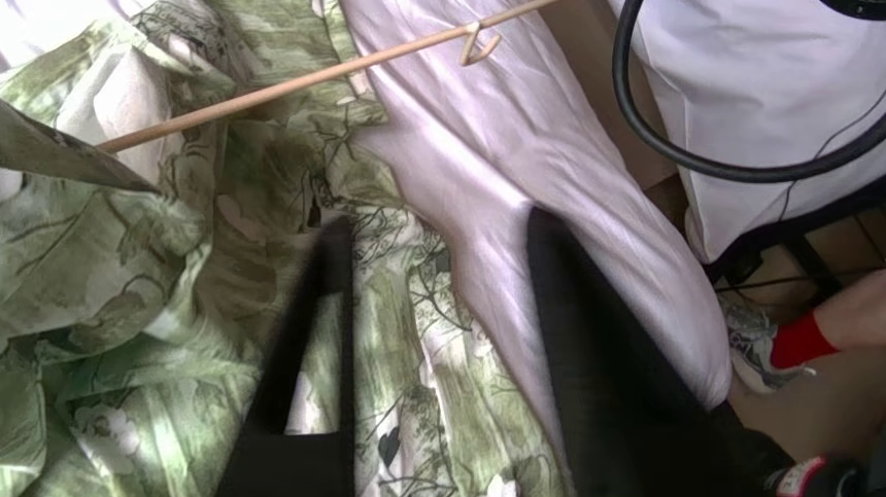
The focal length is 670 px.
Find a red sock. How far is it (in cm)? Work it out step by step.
Pixel: (804, 345)
Edge pixels: (769, 360), (821, 332)
Apparent span = √((821 - 769)² + (360 - 332)²) = 59 px
Actual span ≈ 11.2 cm
Distance from the camera = focal length × actual span / apparent span = 670 × 11.2 / 59 = 127.2 cm
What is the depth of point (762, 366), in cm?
134.1
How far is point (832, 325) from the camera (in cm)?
119.7
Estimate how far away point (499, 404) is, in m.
0.44
